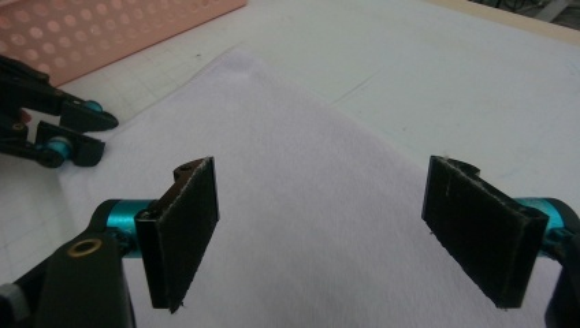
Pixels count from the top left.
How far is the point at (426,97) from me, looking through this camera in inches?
9.7 inches.
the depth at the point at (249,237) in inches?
7.3 inches.
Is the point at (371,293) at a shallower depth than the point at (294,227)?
Yes.
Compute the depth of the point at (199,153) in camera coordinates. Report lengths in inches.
9.1 inches.
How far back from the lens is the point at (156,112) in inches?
10.5 inches.
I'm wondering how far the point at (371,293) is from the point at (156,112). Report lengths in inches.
9.0 inches.
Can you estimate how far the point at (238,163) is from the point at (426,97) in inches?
6.4 inches.
